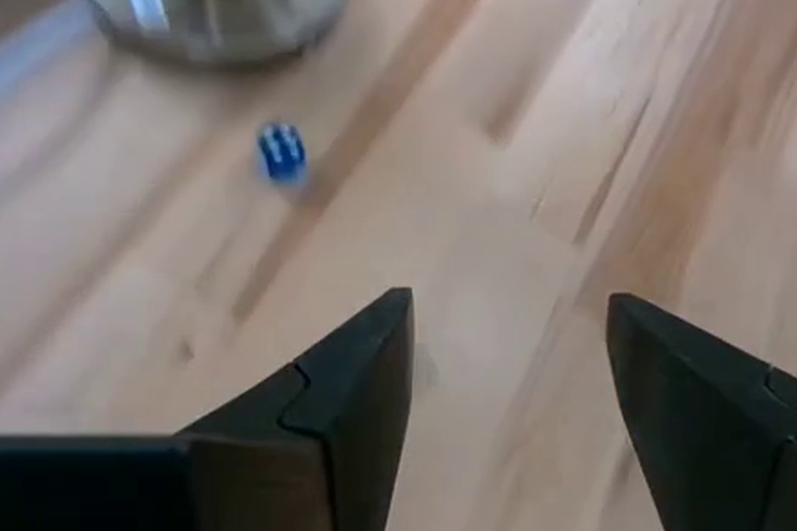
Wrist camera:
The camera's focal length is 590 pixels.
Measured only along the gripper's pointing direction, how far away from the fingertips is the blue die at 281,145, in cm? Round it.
About 10 cm, forward only.
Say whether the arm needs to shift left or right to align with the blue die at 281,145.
Left, judging by the image.
